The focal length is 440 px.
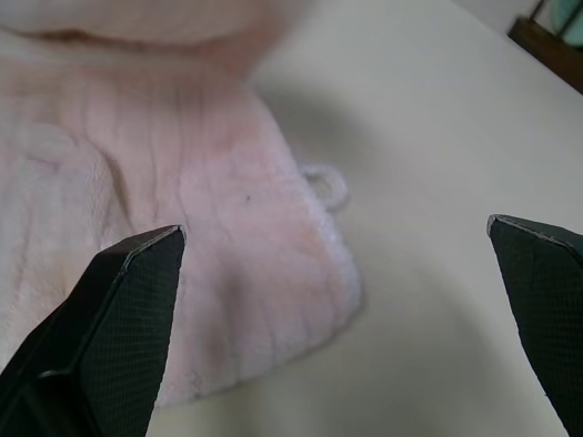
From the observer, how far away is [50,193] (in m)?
0.161

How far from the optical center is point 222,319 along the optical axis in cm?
14.9

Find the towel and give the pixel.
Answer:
(166, 179)

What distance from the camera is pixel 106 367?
6.4 cm

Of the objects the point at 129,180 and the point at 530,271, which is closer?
the point at 530,271

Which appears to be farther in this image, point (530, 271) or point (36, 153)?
point (36, 153)

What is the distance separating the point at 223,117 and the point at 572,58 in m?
0.373

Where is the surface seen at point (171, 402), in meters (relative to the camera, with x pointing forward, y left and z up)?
(0.129, 0.035, -0.054)

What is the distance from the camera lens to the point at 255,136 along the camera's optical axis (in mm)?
214

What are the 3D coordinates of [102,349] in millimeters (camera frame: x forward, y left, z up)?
(63, 27, -19)

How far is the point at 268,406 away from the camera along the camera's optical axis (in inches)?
5.35

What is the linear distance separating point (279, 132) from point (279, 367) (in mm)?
121

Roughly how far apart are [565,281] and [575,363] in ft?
0.044

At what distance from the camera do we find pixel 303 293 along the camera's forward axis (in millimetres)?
164

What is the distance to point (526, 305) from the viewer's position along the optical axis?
3.38 inches

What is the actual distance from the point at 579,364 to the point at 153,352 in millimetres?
73

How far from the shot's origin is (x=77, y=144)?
18.2 centimetres

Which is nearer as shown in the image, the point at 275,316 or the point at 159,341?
the point at 159,341
